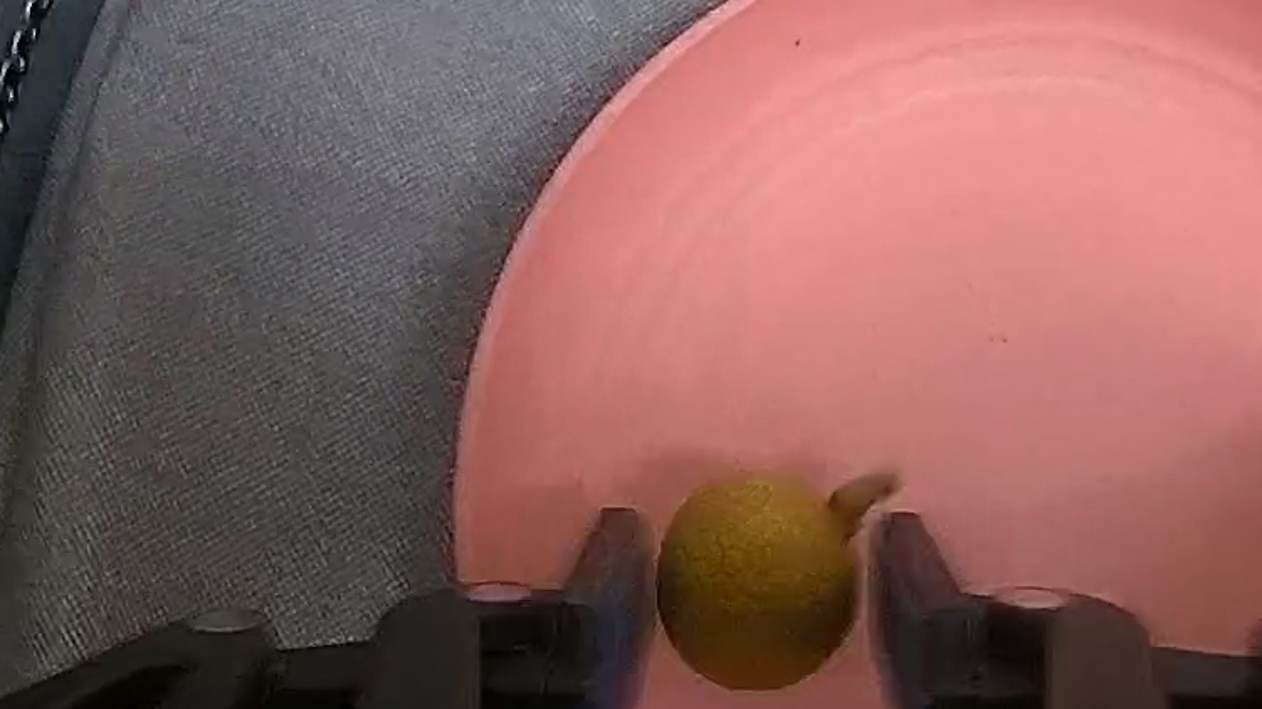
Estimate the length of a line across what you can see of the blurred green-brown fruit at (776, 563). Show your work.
Actual size ≈ 2.5 cm
Opposite edges: (774, 690), (778, 471)
Size in the image = √((778 - 774)² + (690 - 471)²) = 219 px
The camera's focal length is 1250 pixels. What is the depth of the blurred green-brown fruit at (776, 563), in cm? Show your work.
Distance = focal length · actual size / size in the image = 1250 · 2.5 / 219 = 14.3 cm
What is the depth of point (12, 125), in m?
0.182
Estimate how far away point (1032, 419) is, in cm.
20.0
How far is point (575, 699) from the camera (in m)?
0.098
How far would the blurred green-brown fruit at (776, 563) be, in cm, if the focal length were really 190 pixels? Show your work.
Distance = focal length · actual size / size in the image = 190 · 2.5 / 219 = 2.2 cm
